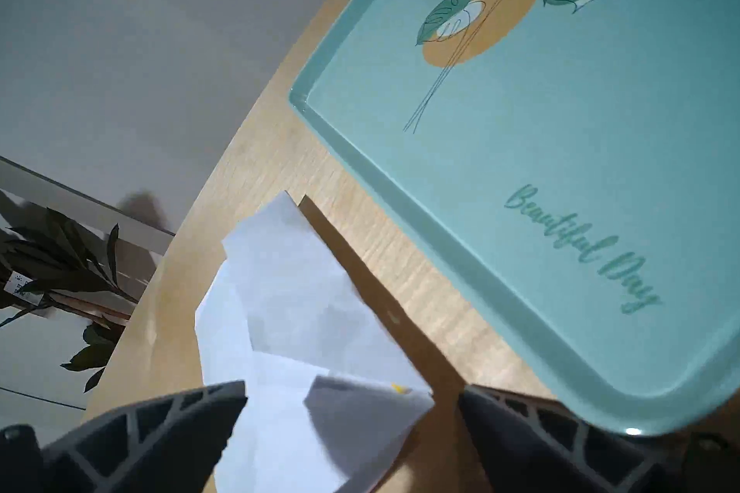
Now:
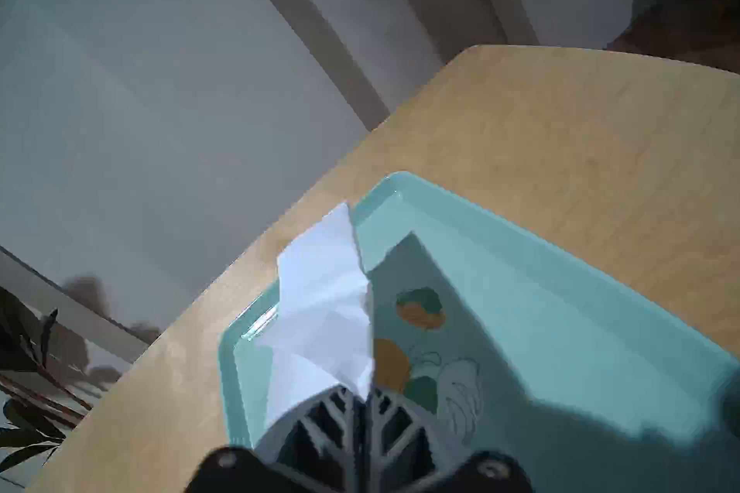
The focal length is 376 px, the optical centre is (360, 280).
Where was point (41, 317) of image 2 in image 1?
[103, 236]
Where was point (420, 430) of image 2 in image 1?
on the gripper
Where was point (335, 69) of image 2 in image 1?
out of view
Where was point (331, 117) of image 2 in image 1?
out of view
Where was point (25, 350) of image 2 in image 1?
[94, 271]
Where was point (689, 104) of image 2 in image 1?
out of view
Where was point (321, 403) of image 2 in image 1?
on the gripper
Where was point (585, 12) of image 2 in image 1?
out of view
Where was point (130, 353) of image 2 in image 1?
hidden
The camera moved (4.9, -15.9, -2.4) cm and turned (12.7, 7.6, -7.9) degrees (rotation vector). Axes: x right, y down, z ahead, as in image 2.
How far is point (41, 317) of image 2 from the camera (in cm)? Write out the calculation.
Match in image 1: (103, 236)
Lens distortion: too large to triangulate
Depth: about 119.9 cm
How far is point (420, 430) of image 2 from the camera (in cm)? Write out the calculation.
Match in image 1: it moves with the camera, so can't triangulate
Depth: about 8.7 cm
